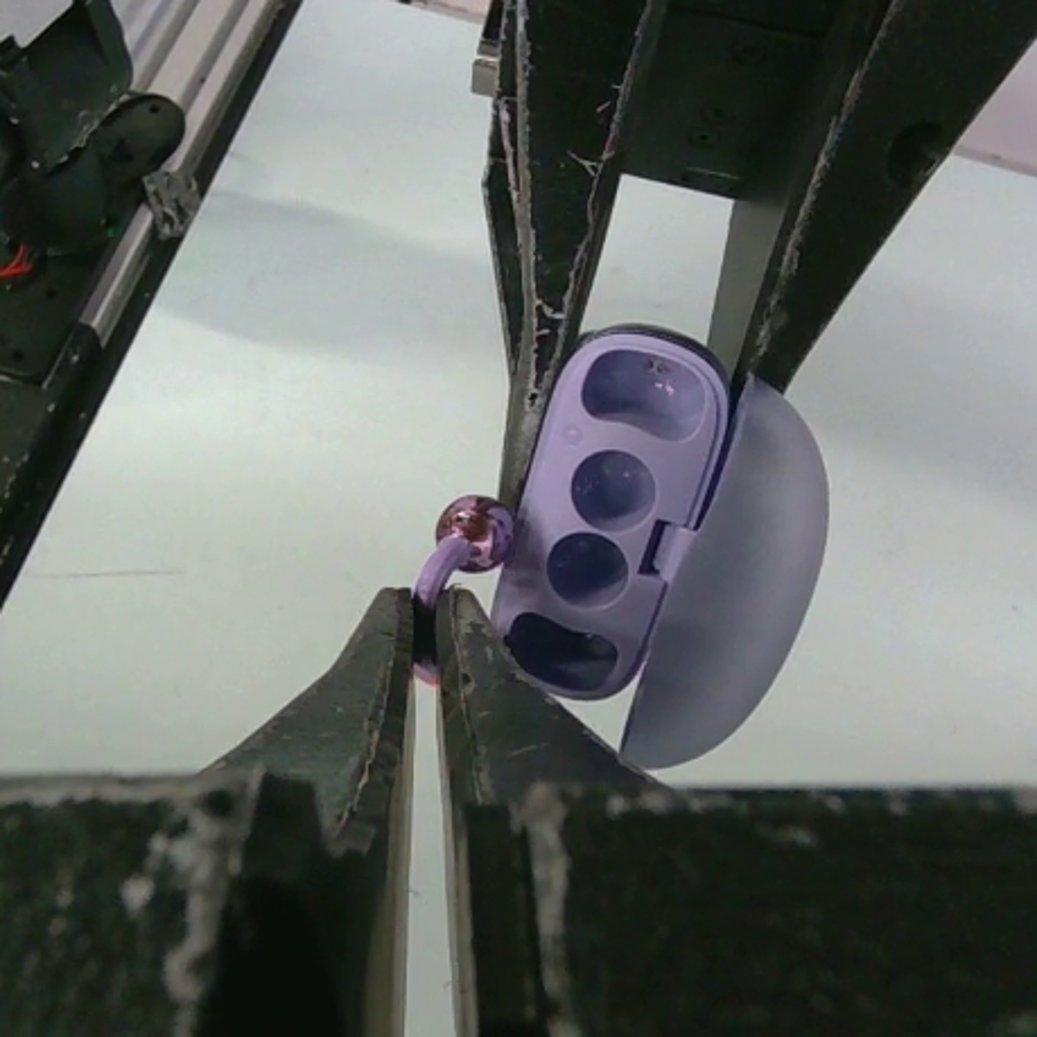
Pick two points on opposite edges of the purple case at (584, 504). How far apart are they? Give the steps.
True size ≈ 2.7 cm
Opposite edges: (526, 486), (692, 539)
Apparent size = sqrt((692 - 526)^2 + (539 - 486)^2) = 174 px
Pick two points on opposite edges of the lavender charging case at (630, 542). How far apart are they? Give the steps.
True size ≈ 4.5 cm
Opposite edges: (517, 511), (811, 593)
Apparent size = sqrt((811 - 517)^2 + (593 - 511)^2) = 305 px
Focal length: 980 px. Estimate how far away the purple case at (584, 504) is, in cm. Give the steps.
Depth = focal length * true size / apparent size = 980 * 2.7 / 174 = 15.2 cm
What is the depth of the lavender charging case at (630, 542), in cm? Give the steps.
Depth = focal length * true size / apparent size = 980 * 4.5 / 305 = 14.5 cm
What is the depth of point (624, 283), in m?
0.556
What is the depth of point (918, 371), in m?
0.550
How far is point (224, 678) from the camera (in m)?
0.445
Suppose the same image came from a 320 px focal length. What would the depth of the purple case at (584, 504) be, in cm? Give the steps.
Depth = focal length * true size / apparent size = 320 * 2.7 / 174 = 5.0 cm
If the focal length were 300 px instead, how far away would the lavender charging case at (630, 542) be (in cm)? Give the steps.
Depth = focal length * true size / apparent size = 300 * 4.5 / 305 = 4.4 cm
